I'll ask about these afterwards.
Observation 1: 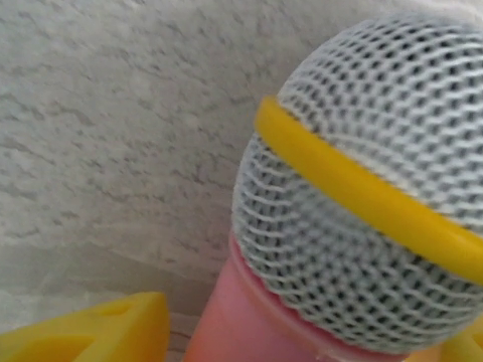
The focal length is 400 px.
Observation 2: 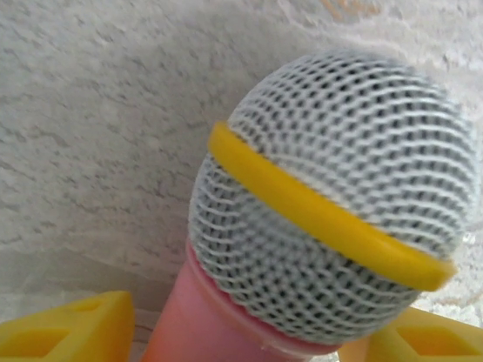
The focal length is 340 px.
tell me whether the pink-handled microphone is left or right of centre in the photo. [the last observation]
right
